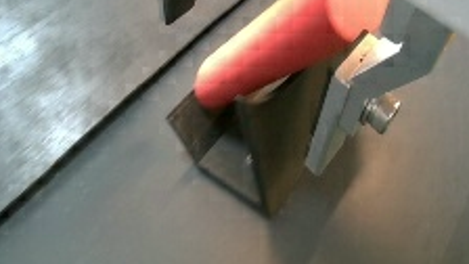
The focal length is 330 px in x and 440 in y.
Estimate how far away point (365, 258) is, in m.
0.19
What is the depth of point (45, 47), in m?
0.37
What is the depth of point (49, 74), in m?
0.37
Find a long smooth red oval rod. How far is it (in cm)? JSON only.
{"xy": [319, 17], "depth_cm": 15.7}
